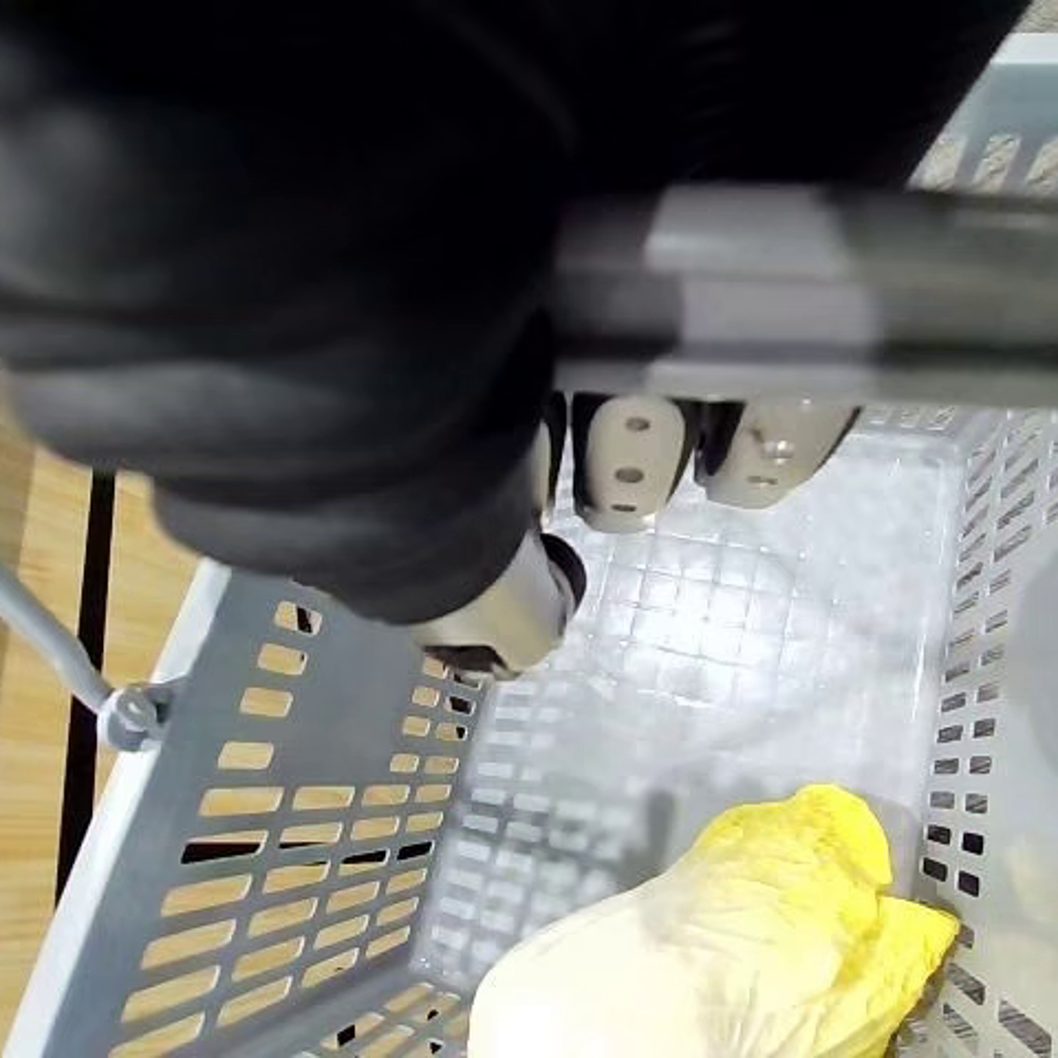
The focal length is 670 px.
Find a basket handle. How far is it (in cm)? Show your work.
Position in the image: (973, 298)
Edges: (890, 401), (905, 190)
Span in the image = sqrt((905 - 890)^2 + (401 - 190)^2) = 212 px
Physical span: about 1.6 cm
Depth = focal length * physical span / span in the image = 670 * 1.6 / 212 = 5.1 cm
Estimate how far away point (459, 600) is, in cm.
8.1
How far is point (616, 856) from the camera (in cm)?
30.8
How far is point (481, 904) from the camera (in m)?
0.318
